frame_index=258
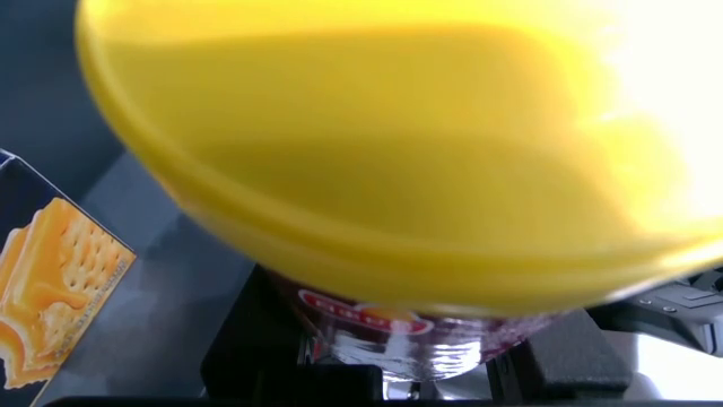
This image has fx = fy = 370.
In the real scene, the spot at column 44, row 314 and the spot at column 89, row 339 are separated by 1.5 in, point to point.
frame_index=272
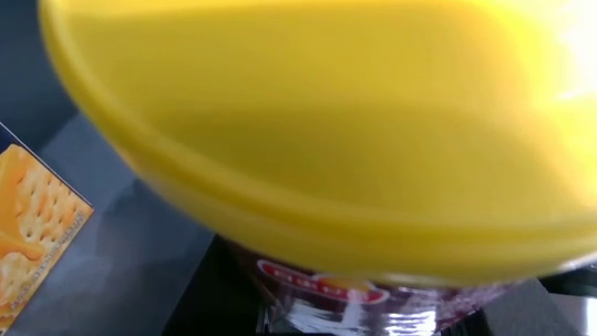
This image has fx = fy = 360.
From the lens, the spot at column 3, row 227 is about 5.9 in away.
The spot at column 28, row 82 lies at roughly 9.4 in from the camera.
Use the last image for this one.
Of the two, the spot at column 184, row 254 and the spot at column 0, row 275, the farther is the spot at column 184, row 254.
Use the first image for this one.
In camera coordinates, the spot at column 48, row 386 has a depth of 6.8 in.
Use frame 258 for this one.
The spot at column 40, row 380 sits 6.6 in from the camera.
